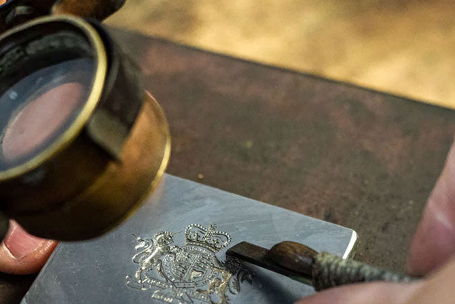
Let me know the depth of the magnifying glass lens at 30,110. Reply in plain English.
Answer:
Maybe 23.9 cm.
Which one is closer up, the surface at 153,161 or the surface at 185,192? Reply in plain English.
Answer:
The surface at 153,161 is nearer.
how much behind the surface at 66,194 is the metal plate at 182,292
Reply in plain English.
Answer:
Something like 5.6 cm.
From the viewpoint of this shot, is the surface at 373,164 under 50 cm away? True or false?
Answer:
true
Could you tell me how far apart the magnifying glass lens at 30,110 and the metal plate at 182,292 really are? Reply in plain English.
Answer:
Approximately 6.6 cm.
